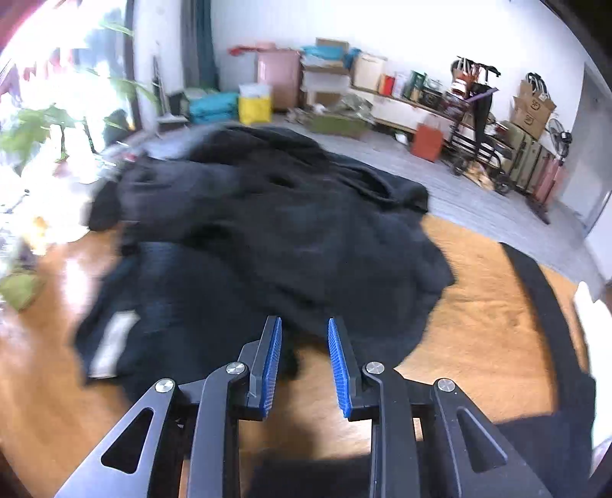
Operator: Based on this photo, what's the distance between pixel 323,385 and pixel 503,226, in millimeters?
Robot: 1358 mm
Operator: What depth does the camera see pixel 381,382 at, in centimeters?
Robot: 6.4 cm
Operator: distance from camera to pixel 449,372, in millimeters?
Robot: 152 mm
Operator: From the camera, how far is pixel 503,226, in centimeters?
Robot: 93.0 cm
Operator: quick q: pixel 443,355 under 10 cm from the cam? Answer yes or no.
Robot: no
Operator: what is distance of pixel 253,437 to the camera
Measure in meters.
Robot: 0.119 m
